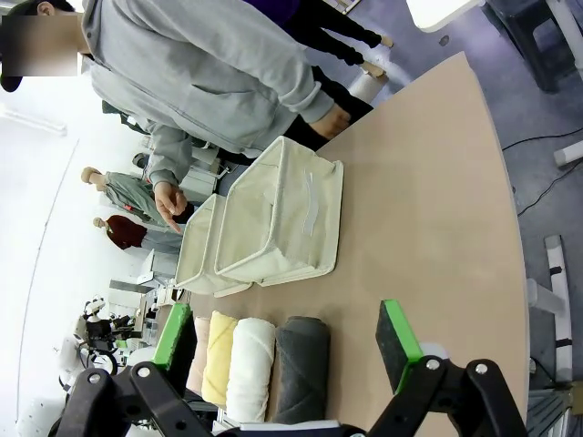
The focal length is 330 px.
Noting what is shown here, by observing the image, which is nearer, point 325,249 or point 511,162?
point 325,249

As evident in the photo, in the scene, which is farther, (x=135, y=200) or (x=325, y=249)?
(x=135, y=200)

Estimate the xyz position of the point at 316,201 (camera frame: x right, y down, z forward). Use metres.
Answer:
(0.042, -0.041, 0.567)

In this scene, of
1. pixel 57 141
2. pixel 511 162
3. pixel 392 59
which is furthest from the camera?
pixel 57 141

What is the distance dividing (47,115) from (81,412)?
266.03 inches

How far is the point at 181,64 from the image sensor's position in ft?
1.82

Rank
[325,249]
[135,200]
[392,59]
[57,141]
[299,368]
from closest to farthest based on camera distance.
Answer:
1. [299,368]
2. [325,249]
3. [392,59]
4. [135,200]
5. [57,141]

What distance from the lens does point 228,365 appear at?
2.341 ft

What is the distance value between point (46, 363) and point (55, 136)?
4.01m

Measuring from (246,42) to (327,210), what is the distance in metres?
0.33

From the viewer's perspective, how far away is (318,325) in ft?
1.61

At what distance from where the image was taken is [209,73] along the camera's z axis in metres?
0.59

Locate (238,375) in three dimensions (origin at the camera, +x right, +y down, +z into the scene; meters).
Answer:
(-0.104, 0.289, 0.585)

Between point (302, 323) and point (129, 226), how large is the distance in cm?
575.1

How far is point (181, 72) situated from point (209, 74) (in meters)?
0.06

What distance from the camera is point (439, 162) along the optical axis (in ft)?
1.37

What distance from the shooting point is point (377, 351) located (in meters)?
0.42

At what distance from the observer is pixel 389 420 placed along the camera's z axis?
0.07 meters

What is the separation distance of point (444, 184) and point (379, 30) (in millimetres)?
2195

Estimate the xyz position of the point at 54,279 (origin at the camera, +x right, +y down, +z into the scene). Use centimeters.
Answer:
(-362.2, 81.7, 406.1)

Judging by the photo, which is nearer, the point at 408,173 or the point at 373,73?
the point at 408,173

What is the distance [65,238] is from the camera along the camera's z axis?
176.09 inches

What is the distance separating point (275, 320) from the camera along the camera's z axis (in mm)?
668
